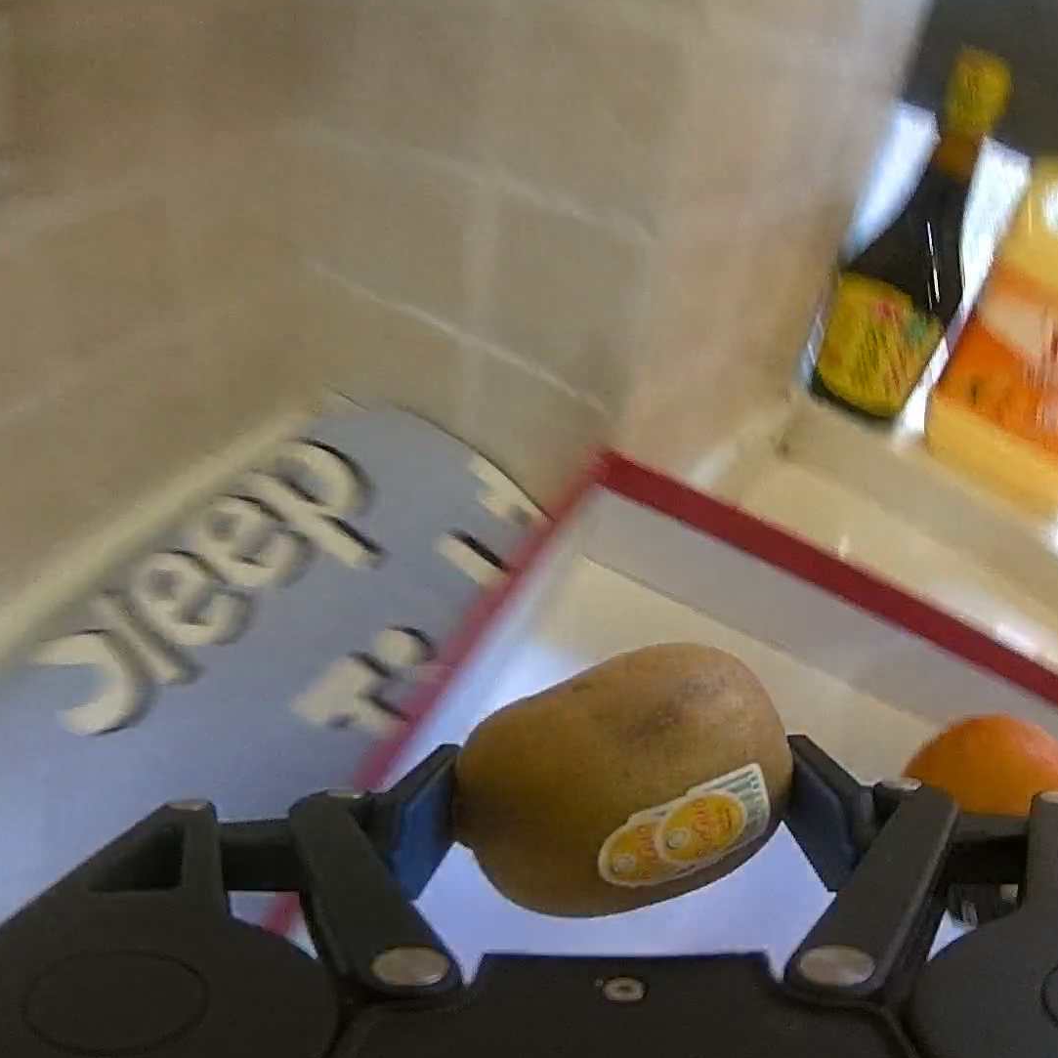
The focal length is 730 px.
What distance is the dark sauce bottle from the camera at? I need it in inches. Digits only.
16.6
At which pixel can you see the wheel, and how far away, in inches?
no wheel in this image
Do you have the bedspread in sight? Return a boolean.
false
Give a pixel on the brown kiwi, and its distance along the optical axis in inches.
column 620, row 767, 4.5 inches
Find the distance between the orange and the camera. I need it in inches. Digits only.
7.0
